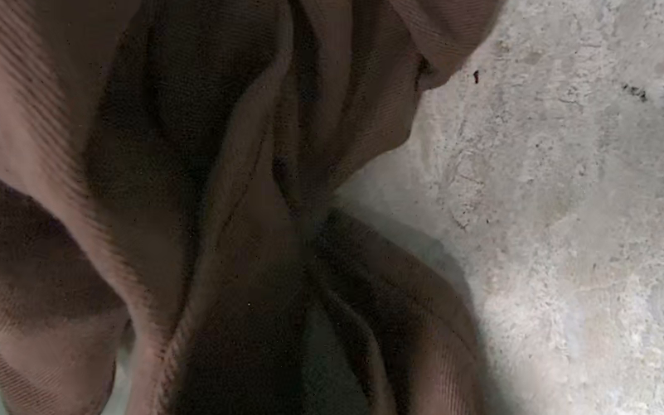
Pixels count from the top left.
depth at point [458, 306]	20.7 centimeters
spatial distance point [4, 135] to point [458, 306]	14.8 centimeters
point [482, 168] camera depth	20.4 centimeters
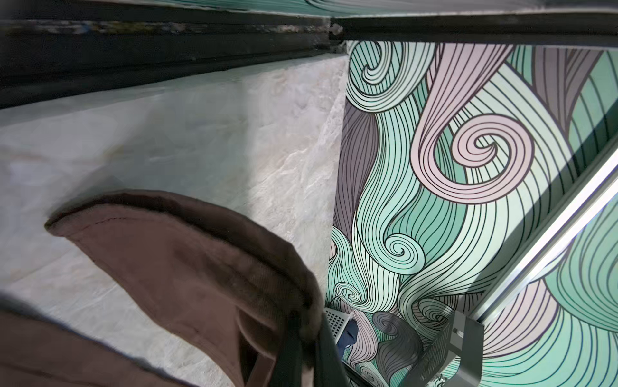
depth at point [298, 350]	7.2 centimeters
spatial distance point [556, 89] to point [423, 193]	23.1 centimeters
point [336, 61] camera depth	36.4 centimeters
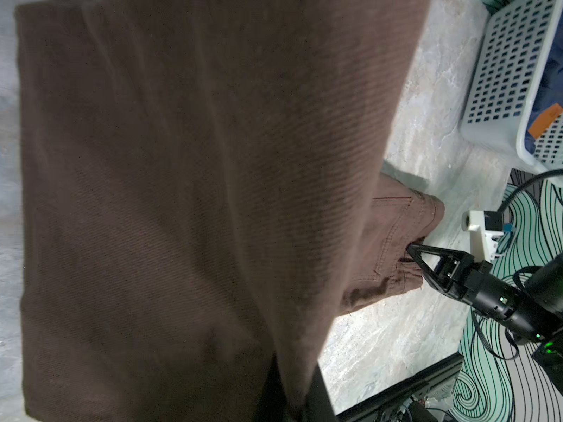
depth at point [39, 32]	13.0 centimeters
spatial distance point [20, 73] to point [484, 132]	54.6 centimeters
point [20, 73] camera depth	14.0 centimeters
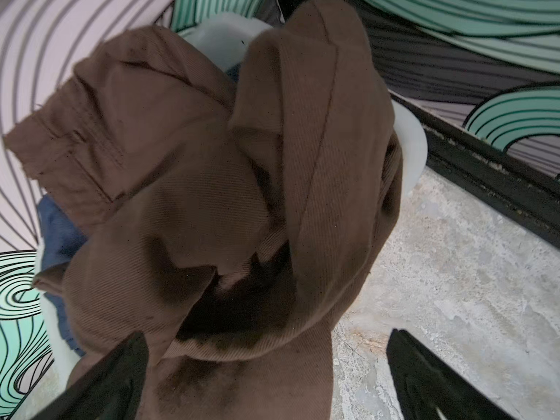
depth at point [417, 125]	16.3 centimeters
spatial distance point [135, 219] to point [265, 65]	9.8 centimeters
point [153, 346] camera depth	13.3 centimeters
